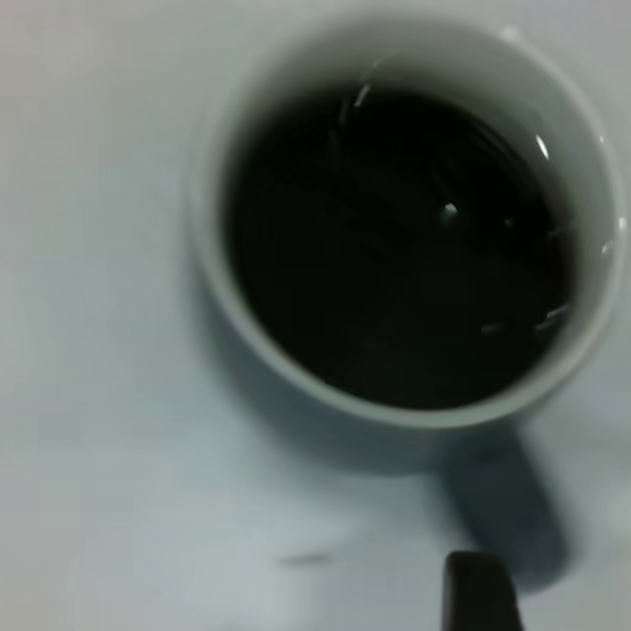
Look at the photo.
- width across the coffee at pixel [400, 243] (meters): 0.107
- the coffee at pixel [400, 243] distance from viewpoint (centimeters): 27.2
